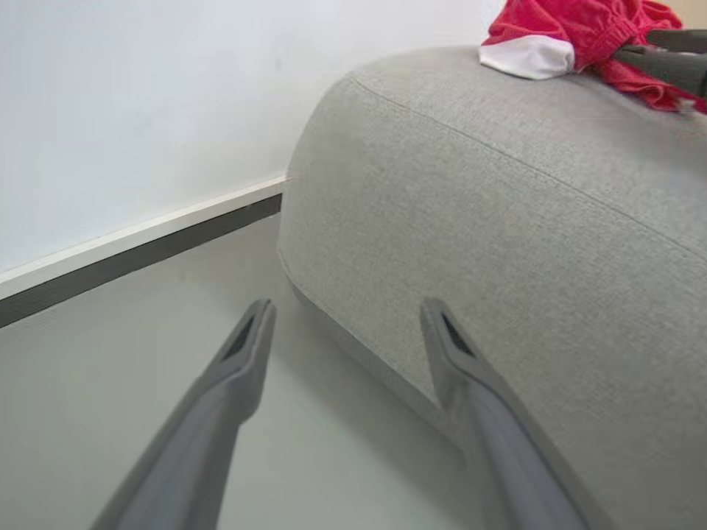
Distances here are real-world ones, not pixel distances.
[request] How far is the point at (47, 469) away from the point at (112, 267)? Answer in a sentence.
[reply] The real-world distance between the point at (47, 469) and the point at (112, 267) is approximately 26.1cm.
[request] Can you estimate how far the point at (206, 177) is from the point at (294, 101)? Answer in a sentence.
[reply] The point at (206, 177) lies at a distance from the point at (294, 101) of about 18.7cm.
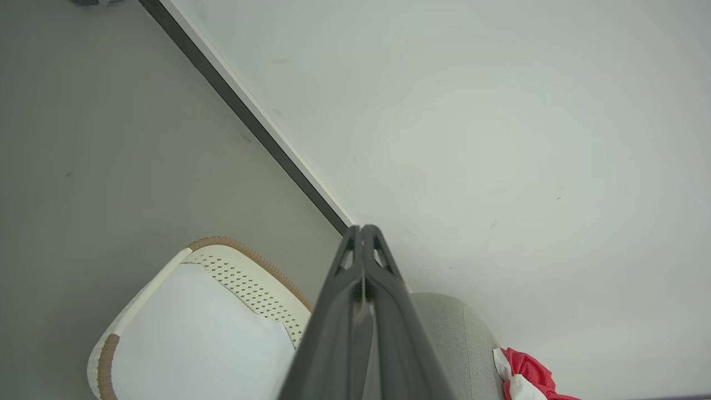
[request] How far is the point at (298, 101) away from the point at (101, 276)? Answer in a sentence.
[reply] The real-world distance between the point at (298, 101) and the point at (101, 276) is approximately 50.2cm.
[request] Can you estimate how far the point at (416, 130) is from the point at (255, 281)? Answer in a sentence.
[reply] The point at (416, 130) lies at a distance from the point at (255, 281) of about 47.4cm.
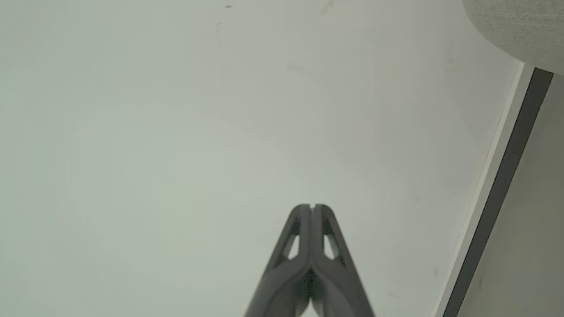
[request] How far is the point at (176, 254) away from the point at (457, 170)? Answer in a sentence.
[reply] The real-world distance between the point at (176, 254) and the point at (457, 170) is approximately 63.0cm.
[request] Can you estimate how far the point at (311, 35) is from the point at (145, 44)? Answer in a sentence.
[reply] The point at (311, 35) lies at a distance from the point at (145, 44) of about 27.7cm.
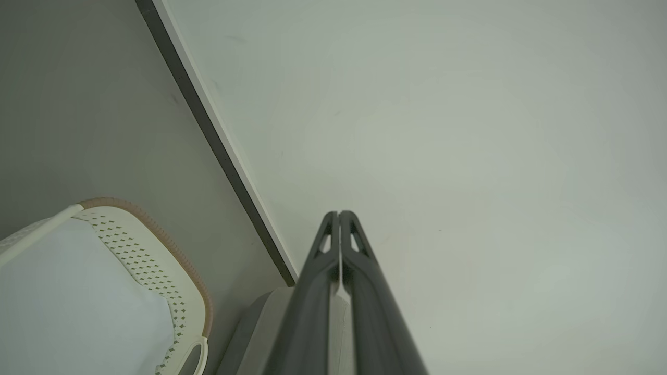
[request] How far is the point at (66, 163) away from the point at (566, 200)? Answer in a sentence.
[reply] The real-world distance between the point at (66, 163) and the point at (566, 200) is approximately 108.7cm.
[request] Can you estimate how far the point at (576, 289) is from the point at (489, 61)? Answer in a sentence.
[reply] The point at (576, 289) lies at a distance from the point at (489, 61) of about 83.7cm.
